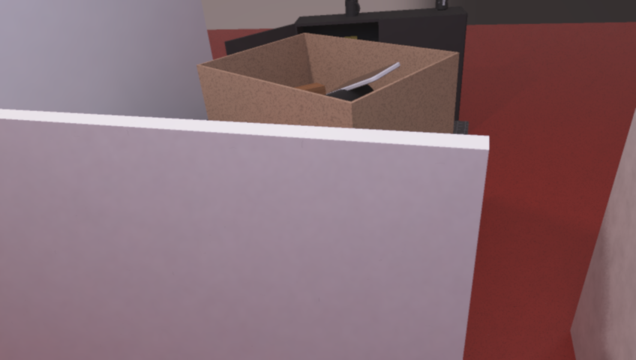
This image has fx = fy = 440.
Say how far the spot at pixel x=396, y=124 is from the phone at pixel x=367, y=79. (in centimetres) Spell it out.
Ten centimetres

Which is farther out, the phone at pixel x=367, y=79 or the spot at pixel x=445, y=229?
The phone at pixel x=367, y=79

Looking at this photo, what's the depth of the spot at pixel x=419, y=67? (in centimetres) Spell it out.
Eighty-six centimetres

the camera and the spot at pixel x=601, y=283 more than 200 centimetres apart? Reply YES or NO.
NO

